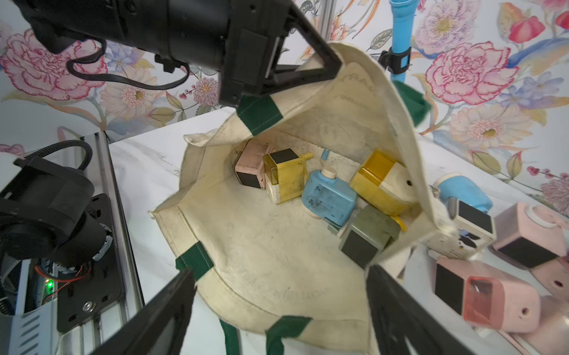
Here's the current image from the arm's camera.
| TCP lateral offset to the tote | 0.1 cm to the right |
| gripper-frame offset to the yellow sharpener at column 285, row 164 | 1.0 cm to the right; 5.4 cm down; 24.2 cm forward |
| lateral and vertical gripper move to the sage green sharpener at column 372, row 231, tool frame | 13.3 cm to the right; 11.1 cm down |
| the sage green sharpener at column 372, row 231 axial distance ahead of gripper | 15.6 cm |
